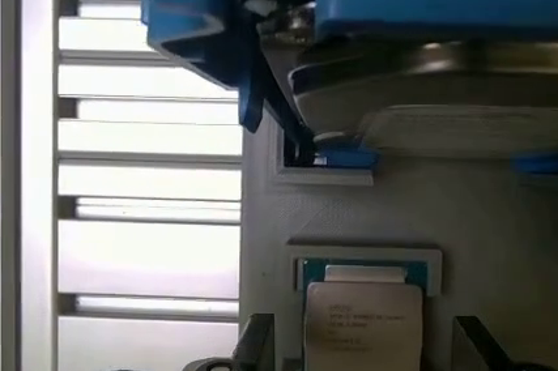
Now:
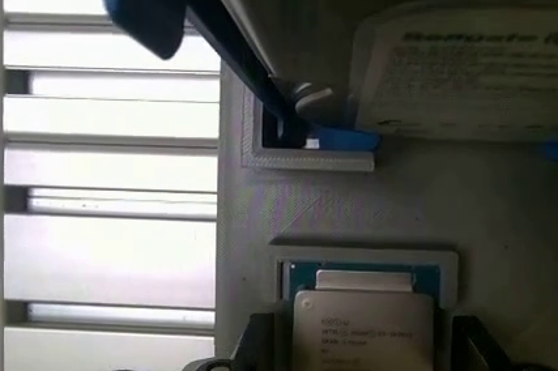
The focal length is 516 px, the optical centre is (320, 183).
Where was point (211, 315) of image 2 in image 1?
[234, 305]
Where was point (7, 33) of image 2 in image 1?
[61, 66]
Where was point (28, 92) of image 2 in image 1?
[76, 116]
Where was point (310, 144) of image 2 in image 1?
[318, 160]
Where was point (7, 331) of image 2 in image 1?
[60, 319]
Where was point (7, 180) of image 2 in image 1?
[60, 192]
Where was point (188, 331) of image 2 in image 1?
[214, 318]
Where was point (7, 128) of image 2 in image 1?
[60, 148]
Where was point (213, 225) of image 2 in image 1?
[237, 228]
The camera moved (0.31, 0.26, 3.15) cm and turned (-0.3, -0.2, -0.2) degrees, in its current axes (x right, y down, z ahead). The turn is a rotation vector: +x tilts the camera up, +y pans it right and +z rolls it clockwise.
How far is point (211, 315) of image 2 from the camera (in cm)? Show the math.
Match in image 1: (234, 305)
Lens distortion: small
With the camera's turn undone = (234, 305) rotated by (0.3, 0.2, 0.2) degrees = (236, 302)
Shift in x = 236 - 211 = 25 px
Pixels from centre = 236 - 320 = -84 px
Depth = (focal length * move right - pixels from centre * move ahead) / shift = (516 * 0.31 - (-84) * 3.15) / 25 = (159.96 - (-264.6)) / 25 = 424.56 / 25 = 17.0 cm
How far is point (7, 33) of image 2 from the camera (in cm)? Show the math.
Match in image 1: (61, 66)
Lens distortion: small
With the camera's turn undone = (61, 66) rotated by (0.3, 0.2, 0.2) degrees = (63, 62)
Shift in x = 63 - 7 = 56 px
Pixels from centre = 63 - 320 = -257 px
Depth = (focal length * move right - pixels from centre * move ahead) / shift = (516 * 0.31 - (-257) * 3.15) / 56 = (159.96 - (-809.55)) / 56 = 969.51 / 56 = 17.3 cm
